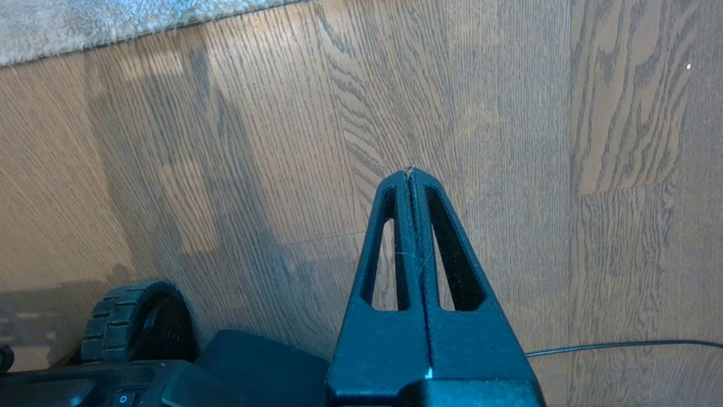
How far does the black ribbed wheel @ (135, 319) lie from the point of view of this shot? 46.4 cm
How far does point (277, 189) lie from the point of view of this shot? 49.3 cm
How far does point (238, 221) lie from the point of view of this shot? 51.4 cm
